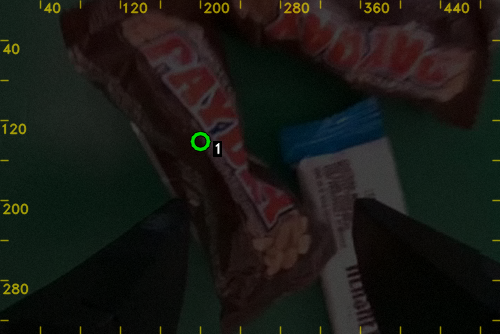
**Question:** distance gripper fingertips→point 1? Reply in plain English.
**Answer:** About 0.028 m straight-line.

